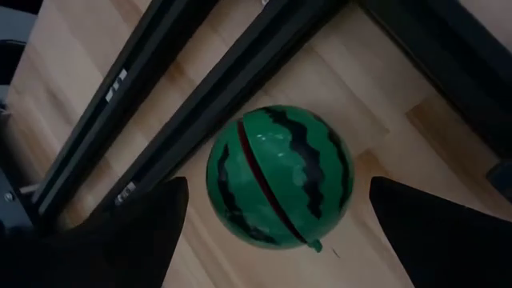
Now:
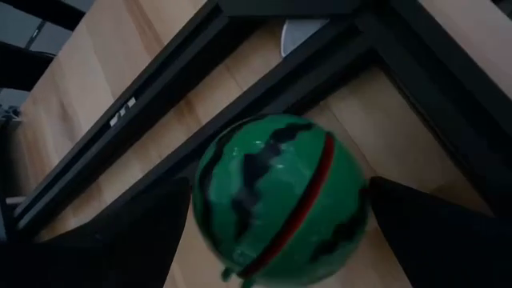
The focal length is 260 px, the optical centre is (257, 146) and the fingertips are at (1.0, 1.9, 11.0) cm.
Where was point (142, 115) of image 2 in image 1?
[135, 86]
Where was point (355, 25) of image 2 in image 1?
out of view
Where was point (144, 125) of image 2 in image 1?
[139, 94]
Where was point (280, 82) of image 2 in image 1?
[265, 30]
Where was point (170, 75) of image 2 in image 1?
[157, 41]
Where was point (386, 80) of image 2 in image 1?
[363, 14]
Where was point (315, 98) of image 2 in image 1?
[300, 40]
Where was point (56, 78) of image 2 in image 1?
[36, 65]
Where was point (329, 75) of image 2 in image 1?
[310, 17]
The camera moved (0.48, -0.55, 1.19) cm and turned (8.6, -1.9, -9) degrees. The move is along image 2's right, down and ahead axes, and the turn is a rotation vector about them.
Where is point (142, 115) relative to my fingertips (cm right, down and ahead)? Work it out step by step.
In image 1: (135, 86)
Lens distortion: small, but the point shifts too little to triangulate reliably
Depth ≈ 16.2 cm
Right of the camera ≈ -7.3 cm
Down from the camera ≈ -2.0 cm
Offset = (right, down, depth) − fingertips = (-7.3, -2.0, 16.2) − (1.0, 1.9, 11.0) = (-8.3, -3.9, 5.2) cm
If I closed now, would that point be between the fingertips? no
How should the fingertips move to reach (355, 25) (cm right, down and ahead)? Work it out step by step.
In image 1: out of view, so can't triangulate
Depth ≈ 10.0 cm
Right of the camera = (x − centre x) × depth ÷ focal length = (355 − 257) × 10.0 ÷ 260 = 3.8 cm
Down from the camera = (y − centre y) × depth ÷ focal length = (25 − 146) × 10.0 ÷ 260 = -4.7 cm
Offset = (right, down, depth) − fingertips = (3.8, -4.7, 10.0) − (1.0, 1.9, 11.0) = (2.8, -6.6, -1.0) cm
If I closed now, would that point be between the fingertips? no
